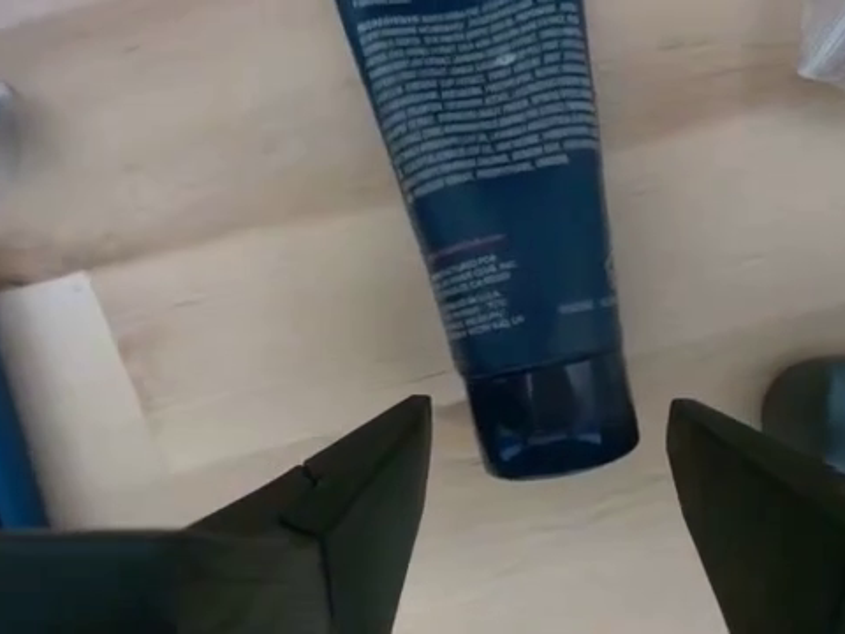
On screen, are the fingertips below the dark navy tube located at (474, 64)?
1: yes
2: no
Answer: 1
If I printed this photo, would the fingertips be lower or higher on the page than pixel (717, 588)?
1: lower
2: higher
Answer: 2
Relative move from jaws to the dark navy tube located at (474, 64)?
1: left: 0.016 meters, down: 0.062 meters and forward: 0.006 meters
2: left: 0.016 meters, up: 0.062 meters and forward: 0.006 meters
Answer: 2
